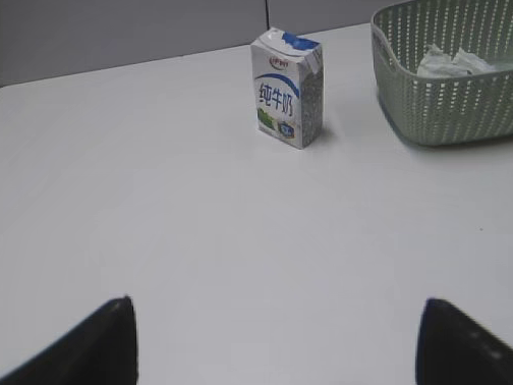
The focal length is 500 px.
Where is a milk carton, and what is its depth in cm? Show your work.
Location: (288, 90)
Edges: (287, 32), (287, 143)
Apparent span = 143 - 32 = 111 px
Actual span: about 11.5 cm
Depth = focal length * actual span / apparent span = 500 * 11.5 / 111 = 51.8 cm
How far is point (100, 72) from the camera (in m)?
0.672
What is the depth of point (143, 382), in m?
0.364
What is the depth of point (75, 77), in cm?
66.8
